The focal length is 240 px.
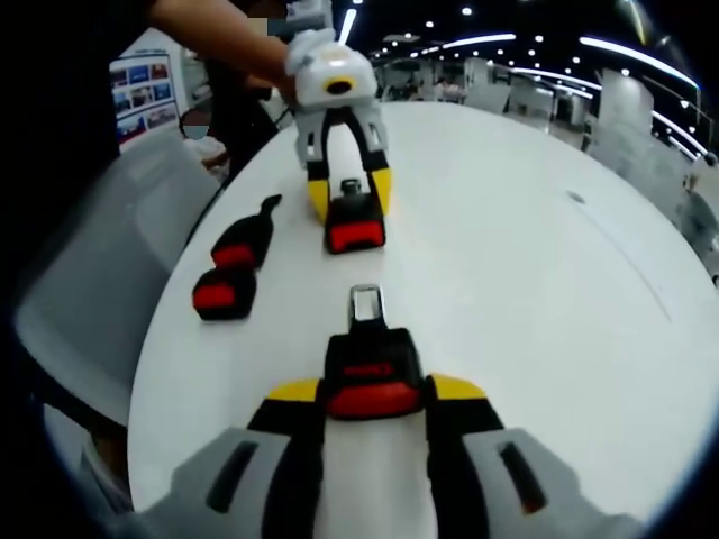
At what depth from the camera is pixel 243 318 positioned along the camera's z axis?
0.524ft

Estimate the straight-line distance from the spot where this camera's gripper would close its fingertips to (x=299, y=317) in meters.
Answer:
0.071

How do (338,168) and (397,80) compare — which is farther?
(397,80)

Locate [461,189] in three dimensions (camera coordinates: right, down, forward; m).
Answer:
(0.123, -0.112, 0.277)

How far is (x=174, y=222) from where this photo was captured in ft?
0.858

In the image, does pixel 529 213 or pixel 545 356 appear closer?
pixel 545 356

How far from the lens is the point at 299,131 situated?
20.3 centimetres

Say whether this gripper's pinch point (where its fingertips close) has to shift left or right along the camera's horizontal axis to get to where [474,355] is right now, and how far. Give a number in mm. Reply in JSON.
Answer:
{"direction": "right", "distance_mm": 62}

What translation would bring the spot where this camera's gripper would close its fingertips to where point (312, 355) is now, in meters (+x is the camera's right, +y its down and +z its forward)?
(-0.038, -0.011, 0.015)

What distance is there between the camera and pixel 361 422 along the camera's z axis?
0.109 m

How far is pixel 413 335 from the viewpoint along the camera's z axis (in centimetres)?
14.4

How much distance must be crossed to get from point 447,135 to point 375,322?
572mm

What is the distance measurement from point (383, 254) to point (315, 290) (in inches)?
2.55

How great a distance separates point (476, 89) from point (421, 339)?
5.825 feet

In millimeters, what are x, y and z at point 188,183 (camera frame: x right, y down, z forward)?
(-308, -157, 299)

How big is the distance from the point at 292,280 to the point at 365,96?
0.181m

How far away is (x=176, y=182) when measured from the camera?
0.900 ft

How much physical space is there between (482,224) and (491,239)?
2.7 cm

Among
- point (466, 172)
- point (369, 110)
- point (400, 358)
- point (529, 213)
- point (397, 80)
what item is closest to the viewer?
point (400, 358)

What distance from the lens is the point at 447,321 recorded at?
0.147 metres

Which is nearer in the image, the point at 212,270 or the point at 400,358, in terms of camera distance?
the point at 400,358

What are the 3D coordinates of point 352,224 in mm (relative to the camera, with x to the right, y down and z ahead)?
(-12, -41, 185)

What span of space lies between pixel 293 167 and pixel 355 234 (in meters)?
0.298

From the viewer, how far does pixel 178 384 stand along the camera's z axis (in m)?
0.122

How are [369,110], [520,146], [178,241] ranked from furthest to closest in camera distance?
1. [520,146]
2. [178,241]
3. [369,110]

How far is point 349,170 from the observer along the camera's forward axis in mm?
350

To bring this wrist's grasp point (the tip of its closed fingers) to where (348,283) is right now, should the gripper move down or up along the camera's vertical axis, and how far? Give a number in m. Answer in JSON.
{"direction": "up", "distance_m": 0.055}
